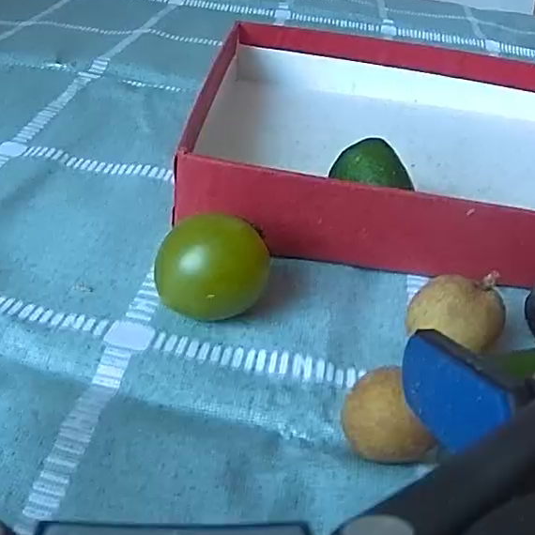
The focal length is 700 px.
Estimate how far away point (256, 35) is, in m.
0.40
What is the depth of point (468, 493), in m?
0.07
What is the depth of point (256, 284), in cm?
20.7
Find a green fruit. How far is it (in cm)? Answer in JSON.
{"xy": [212, 257], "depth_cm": 20.2}
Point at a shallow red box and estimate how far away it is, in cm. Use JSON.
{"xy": [520, 156], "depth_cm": 33.4}
